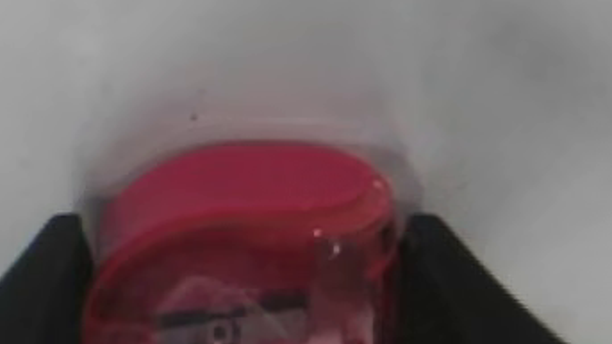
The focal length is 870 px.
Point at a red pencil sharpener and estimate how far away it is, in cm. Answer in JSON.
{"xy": [239, 307], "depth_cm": 10.8}
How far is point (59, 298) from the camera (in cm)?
9.3
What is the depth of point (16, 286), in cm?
9.5
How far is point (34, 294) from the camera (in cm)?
9.3
